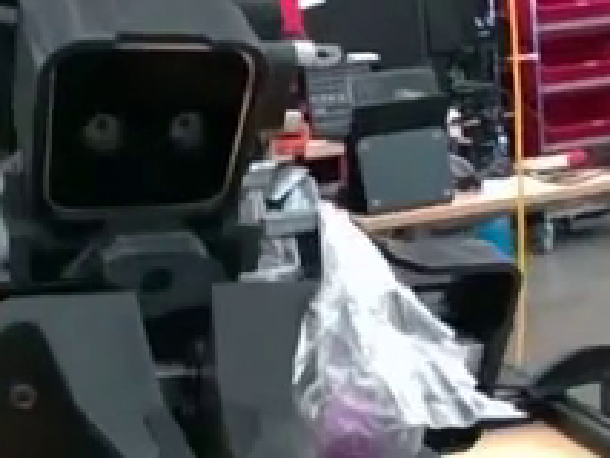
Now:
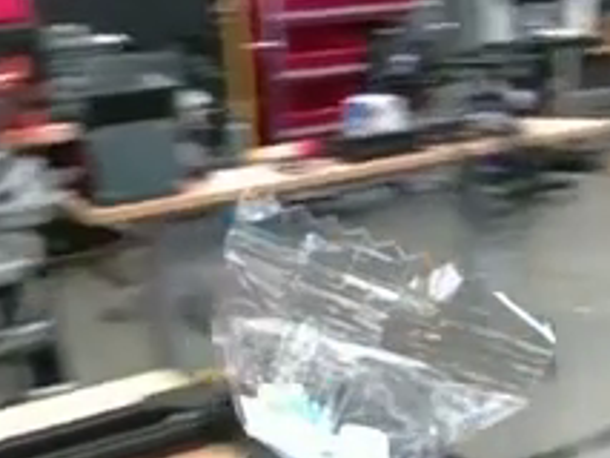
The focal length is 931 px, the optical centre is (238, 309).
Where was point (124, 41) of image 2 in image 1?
[375, 60]
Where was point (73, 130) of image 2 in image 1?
[332, 146]
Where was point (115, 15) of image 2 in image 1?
[372, 33]
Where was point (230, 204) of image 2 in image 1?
[499, 214]
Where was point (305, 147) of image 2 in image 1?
[575, 158]
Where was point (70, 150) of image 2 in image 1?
[331, 165]
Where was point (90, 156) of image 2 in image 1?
[349, 170]
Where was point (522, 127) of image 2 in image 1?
out of view
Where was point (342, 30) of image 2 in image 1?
out of view
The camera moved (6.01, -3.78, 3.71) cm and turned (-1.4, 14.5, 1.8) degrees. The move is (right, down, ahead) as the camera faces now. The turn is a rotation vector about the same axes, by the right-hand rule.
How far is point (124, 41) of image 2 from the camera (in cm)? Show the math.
In image 1: (375, 60)
Lens distortion: small
With the camera's turn undone = (375, 60) rotated by (1.4, -14.5, -1.8) degrees = (130, 36)
Parallax in x = 130 − 124 = 6 px, too small to triangulate
Depth ≈ 497.5 cm
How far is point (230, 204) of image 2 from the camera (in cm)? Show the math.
In image 1: (499, 214)
Lens distortion: small
With the camera's turn undone = (499, 214) rotated by (1.4, -14.5, -1.8) degrees = (254, 190)
Parallax in x = 254 − 230 = 24 px
Pixels from centre = 254 − 238 = 16 px
Depth = (focal length × move right − pixels from centre × move ahead) / parallax = (931 × 6.01 − 16 × 3.71) / 24 = (5595.31 − 59.36) / 24 = 5535.95 / 24 = 230.7 cm
